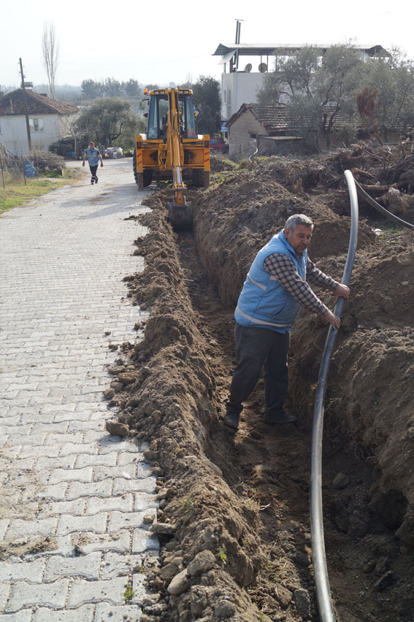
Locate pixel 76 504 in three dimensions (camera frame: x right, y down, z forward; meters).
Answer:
(-0.88, 1.29, 3.54)

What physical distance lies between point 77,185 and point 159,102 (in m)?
8.98

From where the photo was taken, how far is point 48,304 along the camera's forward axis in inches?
297

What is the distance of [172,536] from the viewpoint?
127 inches

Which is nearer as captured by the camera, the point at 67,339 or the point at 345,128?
the point at 67,339

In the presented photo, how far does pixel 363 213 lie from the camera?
1159cm

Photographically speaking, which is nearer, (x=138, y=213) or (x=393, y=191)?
(x=393, y=191)

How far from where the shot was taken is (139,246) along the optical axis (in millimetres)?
10586

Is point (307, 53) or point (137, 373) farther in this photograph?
point (307, 53)

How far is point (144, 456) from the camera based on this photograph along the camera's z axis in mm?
4012

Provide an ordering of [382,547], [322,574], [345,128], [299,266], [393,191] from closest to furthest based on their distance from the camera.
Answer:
[322,574] → [382,547] → [299,266] → [393,191] → [345,128]

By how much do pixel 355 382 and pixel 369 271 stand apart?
1.60 metres

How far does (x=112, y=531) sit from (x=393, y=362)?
2713 mm

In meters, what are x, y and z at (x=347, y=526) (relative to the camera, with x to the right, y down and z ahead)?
(1.11, 1.70, 4.15)

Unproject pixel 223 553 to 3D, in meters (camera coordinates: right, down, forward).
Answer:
(0.09, 1.33, 2.88)

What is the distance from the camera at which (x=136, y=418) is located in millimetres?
4453

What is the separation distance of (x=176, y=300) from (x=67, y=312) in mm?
1489

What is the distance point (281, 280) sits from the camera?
189 inches

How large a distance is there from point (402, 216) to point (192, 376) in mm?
7422

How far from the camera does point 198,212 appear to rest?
13469mm

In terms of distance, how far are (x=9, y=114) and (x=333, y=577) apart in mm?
54351

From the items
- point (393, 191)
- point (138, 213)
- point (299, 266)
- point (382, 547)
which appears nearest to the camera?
point (382, 547)

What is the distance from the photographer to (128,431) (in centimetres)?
430
